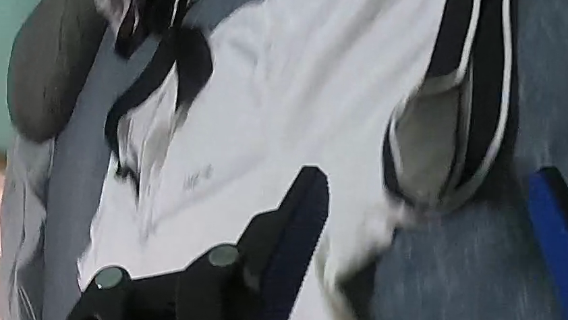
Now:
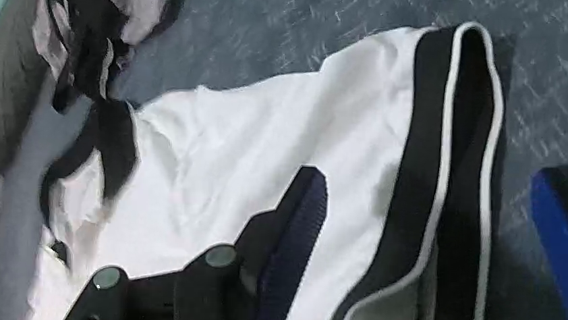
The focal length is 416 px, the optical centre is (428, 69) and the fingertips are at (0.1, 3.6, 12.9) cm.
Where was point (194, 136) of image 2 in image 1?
[272, 26]
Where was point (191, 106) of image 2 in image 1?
[268, 4]
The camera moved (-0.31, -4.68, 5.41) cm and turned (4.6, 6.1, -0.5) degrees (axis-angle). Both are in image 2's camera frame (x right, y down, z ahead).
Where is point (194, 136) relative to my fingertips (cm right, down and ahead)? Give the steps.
In image 1: (272, 26)
Lens distortion: too large to triangulate
Estimated depth: about 20.5 cm
Right of the camera: about -13.2 cm
Down from the camera: about 3.8 cm
From the fingertips = (right, down, depth) - fingertips = (-13.2, 3.8, 20.5) - (0.1, 3.6, 12.9) = (-13.3, 0.2, 7.6) cm
Is that point where the fingertips would close? no
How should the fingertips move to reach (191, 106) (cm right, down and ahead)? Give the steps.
In image 1: (268, 4)
Lens distortion: too large to triangulate
Estimated depth: about 22.0 cm
Right of the camera: about -14.2 cm
Down from the camera: about 2.2 cm
From the fingertips = (right, down, depth) - fingertips = (-14.2, 2.2, 22.0) - (0.1, 3.6, 12.9) = (-14.3, -1.4, 9.1) cm
Is that point where the fingertips would close? no
